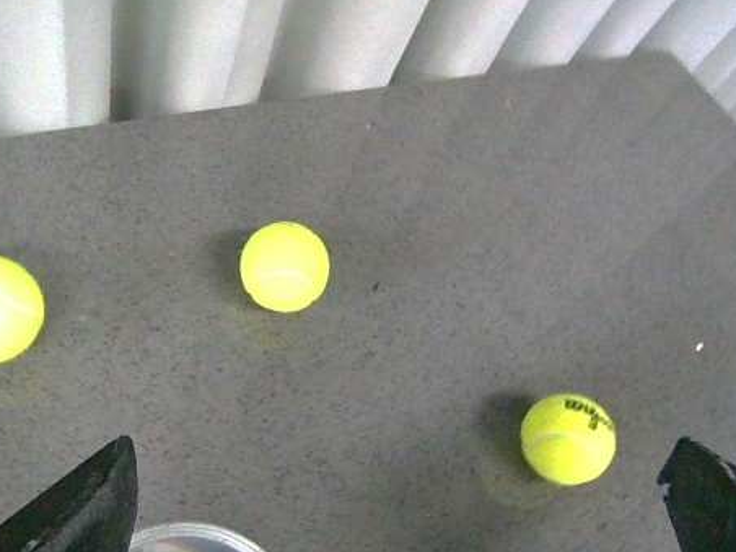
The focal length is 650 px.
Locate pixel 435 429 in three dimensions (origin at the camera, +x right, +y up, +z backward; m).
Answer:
(0.051, -0.116, -0.485)

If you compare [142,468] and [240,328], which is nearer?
[142,468]

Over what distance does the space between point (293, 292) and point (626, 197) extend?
448 millimetres

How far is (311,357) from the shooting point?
0.49m

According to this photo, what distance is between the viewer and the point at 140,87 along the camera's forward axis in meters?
0.57

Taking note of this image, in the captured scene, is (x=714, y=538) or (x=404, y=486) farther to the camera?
(x=404, y=486)

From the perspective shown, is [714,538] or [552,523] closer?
[714,538]

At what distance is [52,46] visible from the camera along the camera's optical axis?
46.9cm

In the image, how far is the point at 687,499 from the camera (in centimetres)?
9.6

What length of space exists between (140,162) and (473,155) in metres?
0.34

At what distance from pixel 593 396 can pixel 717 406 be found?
13.8 centimetres

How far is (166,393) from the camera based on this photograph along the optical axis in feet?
1.41

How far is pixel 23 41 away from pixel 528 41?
1.808 ft

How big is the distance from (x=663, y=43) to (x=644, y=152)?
206 mm

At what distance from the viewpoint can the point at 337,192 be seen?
0.60m

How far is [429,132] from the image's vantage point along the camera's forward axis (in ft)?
2.27

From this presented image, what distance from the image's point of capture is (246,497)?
407 millimetres

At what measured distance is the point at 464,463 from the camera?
47.7 centimetres

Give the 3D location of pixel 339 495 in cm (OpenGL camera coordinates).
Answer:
(-1.9, -14.9, -42.9)

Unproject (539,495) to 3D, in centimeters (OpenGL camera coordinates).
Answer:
(12.9, -16.6, -48.2)

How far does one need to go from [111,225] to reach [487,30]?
439mm

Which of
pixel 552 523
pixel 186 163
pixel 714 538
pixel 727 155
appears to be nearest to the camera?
pixel 714 538

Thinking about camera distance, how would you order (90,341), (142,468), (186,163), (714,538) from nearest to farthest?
(714,538) < (142,468) < (90,341) < (186,163)
